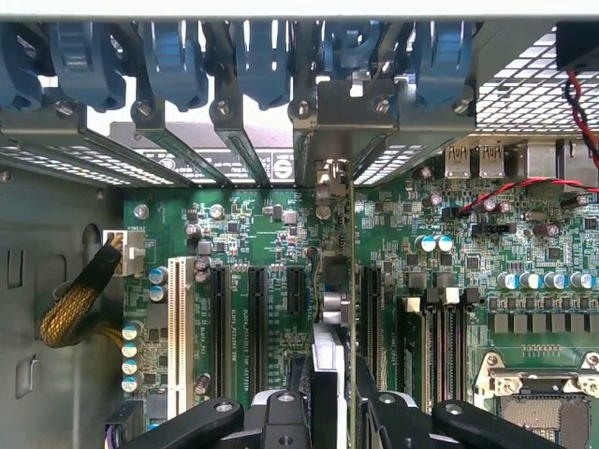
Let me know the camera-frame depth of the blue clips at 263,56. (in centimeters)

Roughly 8.0 cm from the viewpoint.

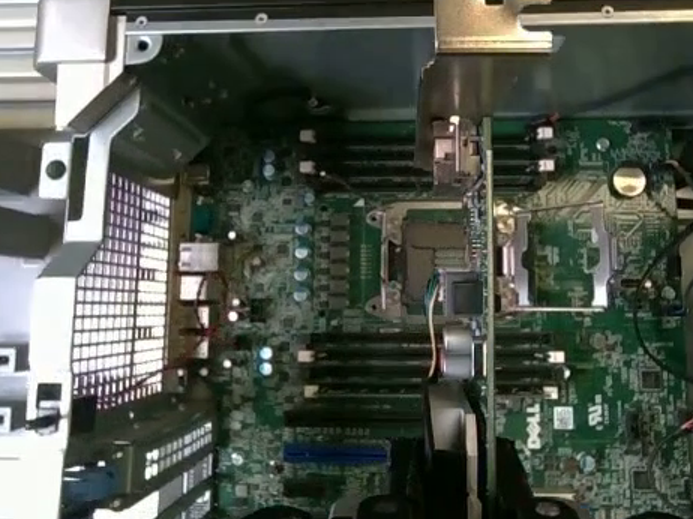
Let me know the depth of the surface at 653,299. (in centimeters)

Roughly 34.7 cm from the viewpoint.

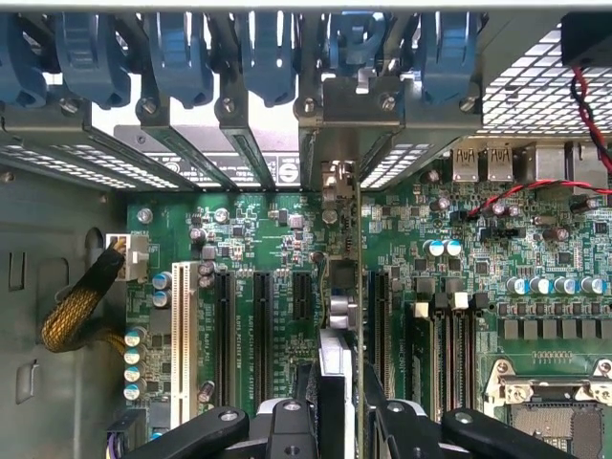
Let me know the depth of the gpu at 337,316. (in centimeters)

Roughly 14.4 cm from the viewpoint.

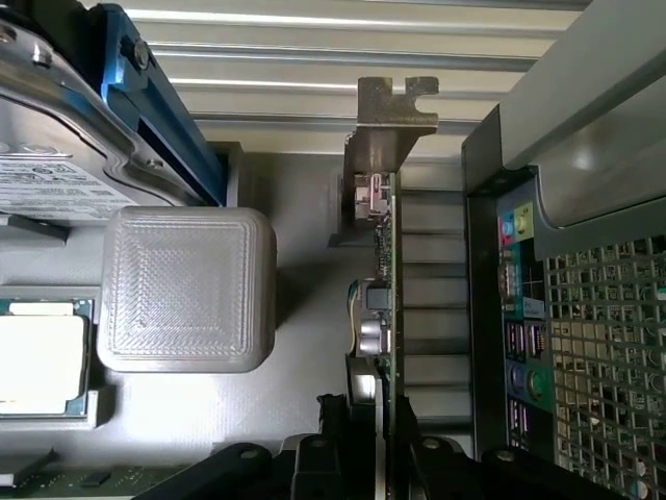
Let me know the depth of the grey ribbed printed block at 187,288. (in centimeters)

Roughly 6.8 cm from the viewpoint.

